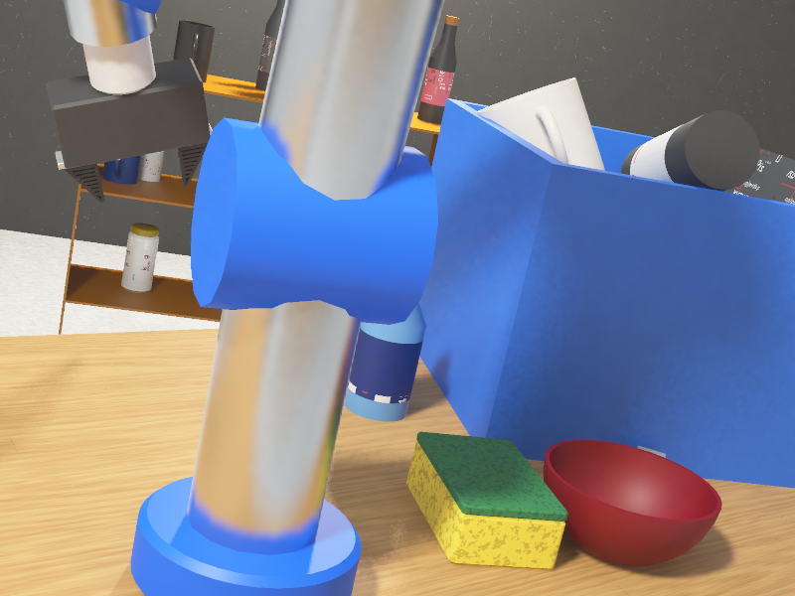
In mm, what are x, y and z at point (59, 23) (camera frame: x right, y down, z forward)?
(-1008, -818, 3532)

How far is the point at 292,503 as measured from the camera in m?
0.59

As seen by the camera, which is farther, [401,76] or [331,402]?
[331,402]

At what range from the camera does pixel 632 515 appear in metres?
0.70

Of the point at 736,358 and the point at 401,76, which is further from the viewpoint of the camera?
the point at 736,358

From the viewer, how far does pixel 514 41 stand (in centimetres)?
384.6

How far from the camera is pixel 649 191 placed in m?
0.83

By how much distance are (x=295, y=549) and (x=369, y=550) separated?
0.10 m

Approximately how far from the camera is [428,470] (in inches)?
29.63

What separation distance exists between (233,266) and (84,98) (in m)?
0.49

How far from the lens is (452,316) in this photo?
0.99 meters

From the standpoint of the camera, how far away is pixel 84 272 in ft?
8.64

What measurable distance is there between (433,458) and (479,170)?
1.004ft

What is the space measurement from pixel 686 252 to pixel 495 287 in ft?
0.47

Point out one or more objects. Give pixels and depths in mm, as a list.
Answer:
- sponge [485, 502]: 699 mm

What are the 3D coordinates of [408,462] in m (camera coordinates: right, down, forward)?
(0.008, 0.115, 0.831)

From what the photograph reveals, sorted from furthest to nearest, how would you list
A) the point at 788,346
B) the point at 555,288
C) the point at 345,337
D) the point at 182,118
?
the point at 182,118, the point at 788,346, the point at 555,288, the point at 345,337

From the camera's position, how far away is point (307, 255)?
539 mm
